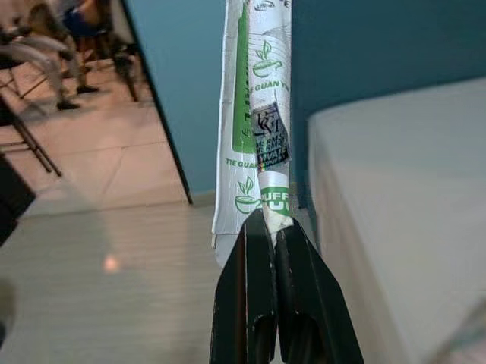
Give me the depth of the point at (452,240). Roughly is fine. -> Roughly 406 millimetres.
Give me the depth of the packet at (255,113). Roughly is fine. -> Roughly 116 millimetres.
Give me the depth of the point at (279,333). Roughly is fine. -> Roughly 73 millimetres.
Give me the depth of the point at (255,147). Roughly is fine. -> Roughly 111 millimetres.
